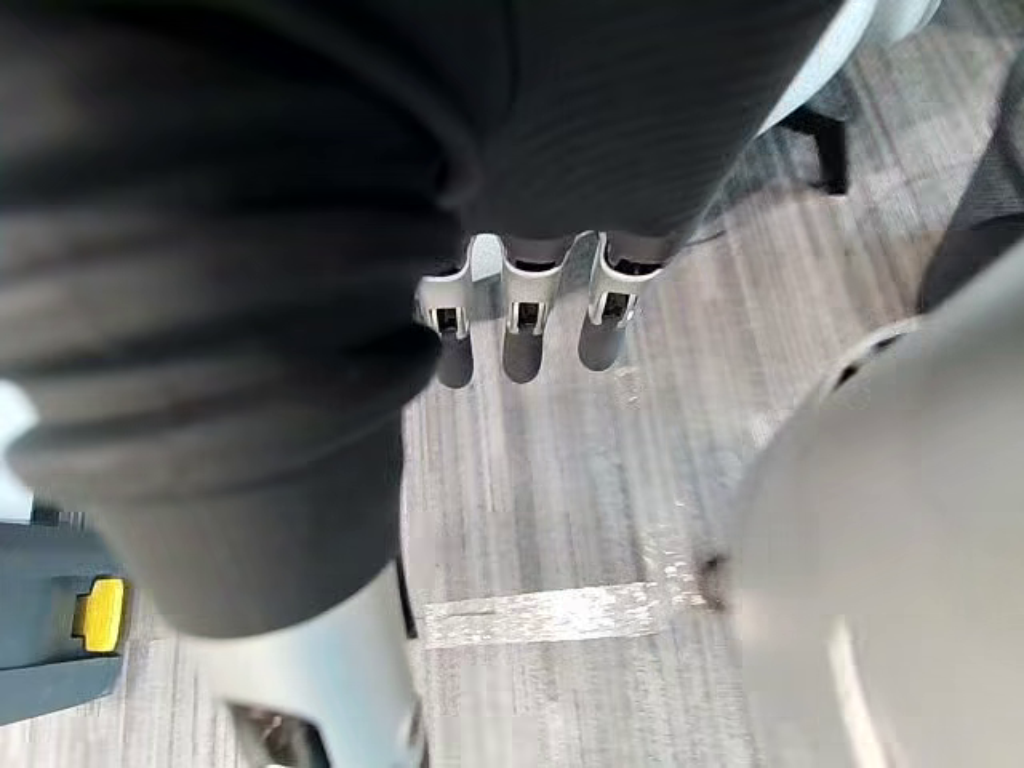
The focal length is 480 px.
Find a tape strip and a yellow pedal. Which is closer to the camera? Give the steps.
Tape strip: pixel (544, 612), depth ~ 59.2 cm
Yellow pedal: pixel (101, 612), depth ~ 83.3 cm
Compare the depths: 59.2 < 83.3
Answer: tape strip
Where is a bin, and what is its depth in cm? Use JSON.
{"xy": [36, 648], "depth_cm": 74.3}
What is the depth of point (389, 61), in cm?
4.3
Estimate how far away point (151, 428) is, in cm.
4.6
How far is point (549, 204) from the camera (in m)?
0.070
